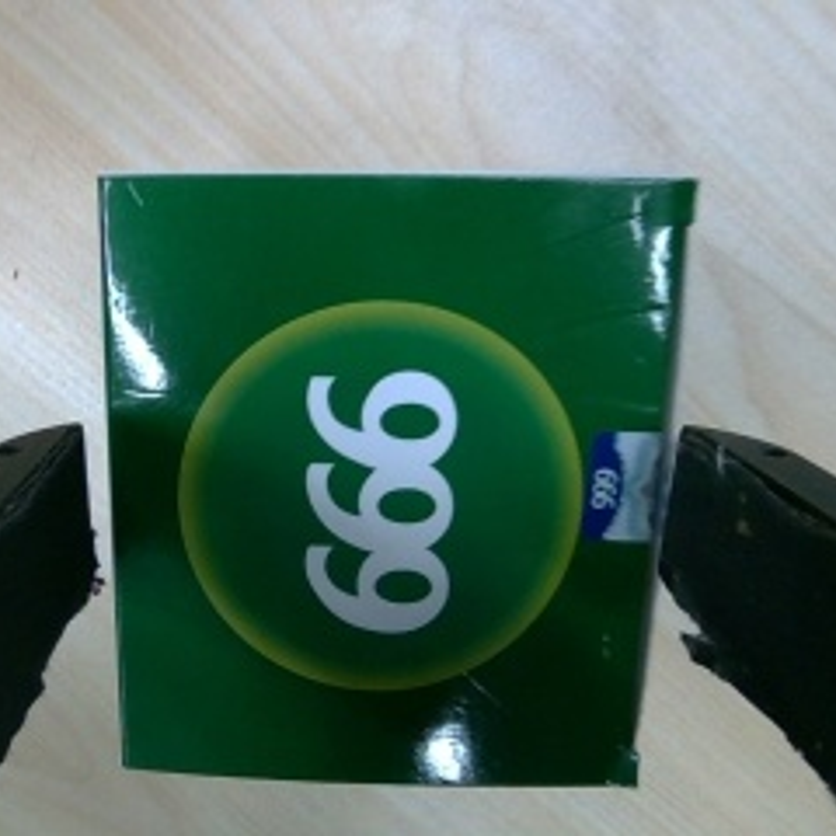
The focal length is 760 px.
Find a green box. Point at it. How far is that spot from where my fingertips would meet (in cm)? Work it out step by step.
Where the fingertips would meet: pixel (368, 461), depth ≈ 11.2 cm
Green box: pixel (388, 339), depth ≈ 9.7 cm
Ahead = object depth - fingertip depth = 9.7 - 11.2 = -1.5 cm
Right of the fingertips ≈ 0.1 cm
Down from the fingertips ≈ -1.6 cm
Total distance = √(ahead² + right² + down²) = √((-1.5)² + 0.1² + (-1.6)²) = 2.2 cm
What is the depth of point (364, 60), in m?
0.163
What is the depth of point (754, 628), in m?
0.078
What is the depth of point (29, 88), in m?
0.165
